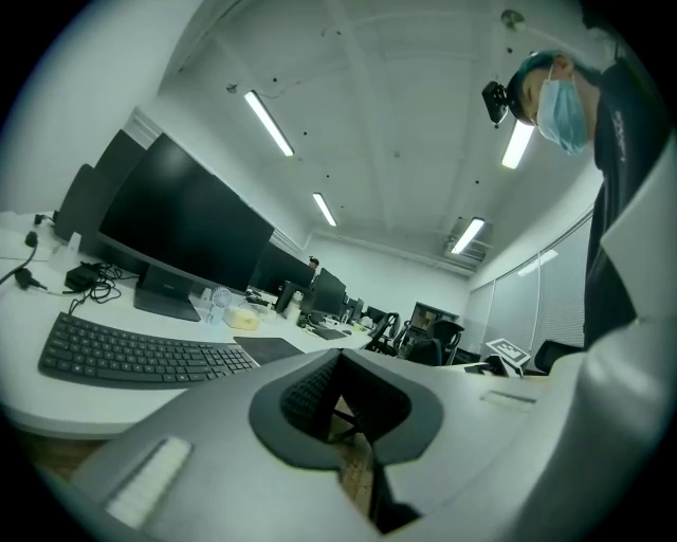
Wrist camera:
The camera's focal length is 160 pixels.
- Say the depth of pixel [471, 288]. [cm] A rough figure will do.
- That's 320 cm.
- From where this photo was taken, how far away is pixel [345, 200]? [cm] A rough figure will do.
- It's 396 cm away.
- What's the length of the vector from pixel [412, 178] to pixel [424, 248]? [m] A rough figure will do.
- About 2.17 m, straight-line.
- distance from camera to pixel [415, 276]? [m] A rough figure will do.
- Somewhere near 4.03 m.
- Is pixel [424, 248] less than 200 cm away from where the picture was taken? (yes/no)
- No
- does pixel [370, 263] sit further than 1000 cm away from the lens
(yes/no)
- No
